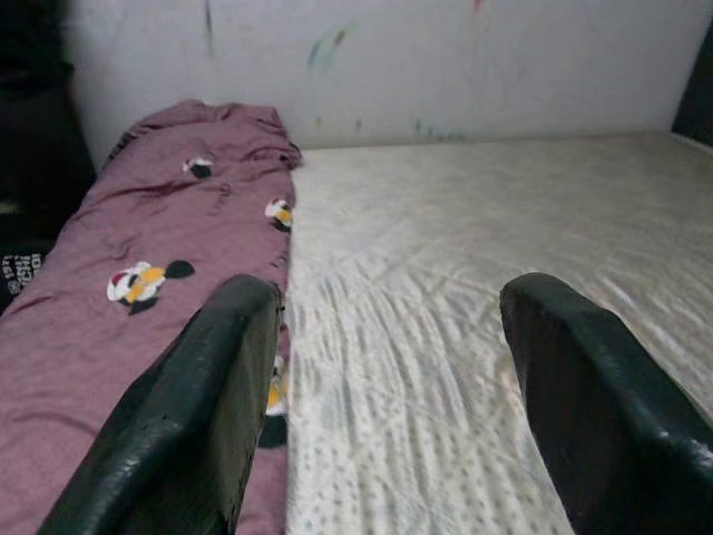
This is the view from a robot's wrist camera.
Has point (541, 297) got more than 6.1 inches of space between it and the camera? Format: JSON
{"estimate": false}

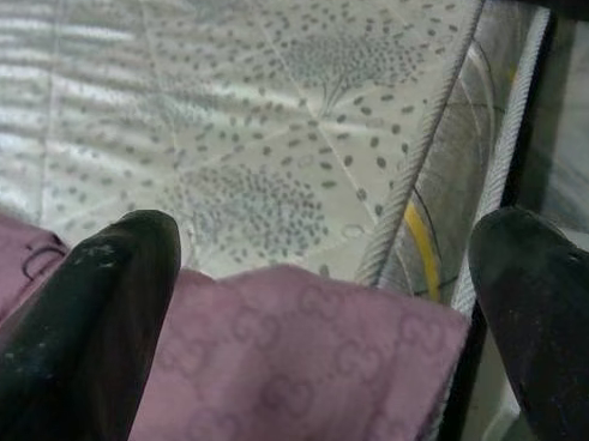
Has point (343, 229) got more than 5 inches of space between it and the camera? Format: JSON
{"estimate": true}

